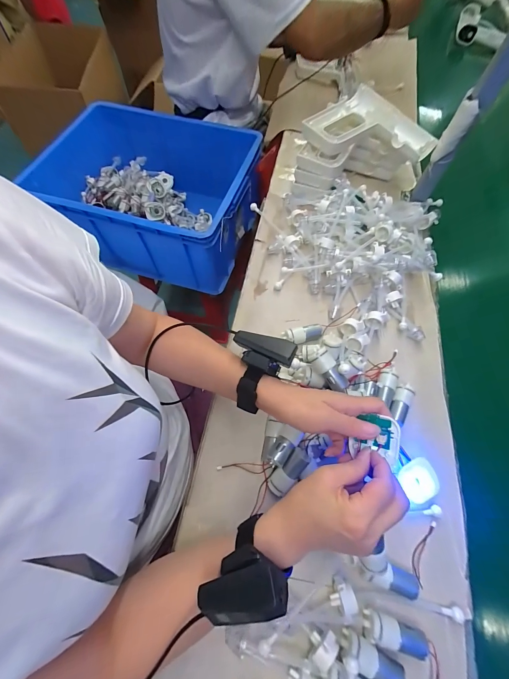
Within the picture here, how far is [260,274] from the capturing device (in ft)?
1.728

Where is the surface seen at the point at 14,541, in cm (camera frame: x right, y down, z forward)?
(-14.2, 11.9, 16.7)

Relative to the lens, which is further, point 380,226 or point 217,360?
point 380,226

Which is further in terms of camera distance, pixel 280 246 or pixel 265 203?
pixel 265 203

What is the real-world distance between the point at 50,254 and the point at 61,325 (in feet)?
0.157

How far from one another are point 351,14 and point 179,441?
0.924 meters

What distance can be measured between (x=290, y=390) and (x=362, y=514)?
12.5 cm

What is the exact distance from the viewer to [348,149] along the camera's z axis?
1.843ft

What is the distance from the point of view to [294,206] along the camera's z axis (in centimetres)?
56.0

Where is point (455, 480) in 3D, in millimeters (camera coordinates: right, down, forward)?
(272, 190, 382)

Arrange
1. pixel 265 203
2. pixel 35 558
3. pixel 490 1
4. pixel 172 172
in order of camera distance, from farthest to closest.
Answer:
pixel 490 1 → pixel 172 172 → pixel 265 203 → pixel 35 558

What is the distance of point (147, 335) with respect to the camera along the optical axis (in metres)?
0.370

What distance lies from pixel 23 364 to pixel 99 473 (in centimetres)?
9.5

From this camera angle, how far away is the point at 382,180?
64.9cm

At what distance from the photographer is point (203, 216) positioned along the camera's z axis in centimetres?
93.0

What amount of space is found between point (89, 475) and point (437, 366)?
481 mm

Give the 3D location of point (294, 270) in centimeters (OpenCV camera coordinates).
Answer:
(7.1, -12.2, 50.4)

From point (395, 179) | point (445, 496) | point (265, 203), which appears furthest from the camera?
point (395, 179)

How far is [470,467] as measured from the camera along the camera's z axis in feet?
2.200

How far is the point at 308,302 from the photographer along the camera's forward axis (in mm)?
502

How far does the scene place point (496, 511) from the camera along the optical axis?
2.032 feet

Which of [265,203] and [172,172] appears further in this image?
[172,172]

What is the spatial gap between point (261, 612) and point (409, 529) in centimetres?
24.0
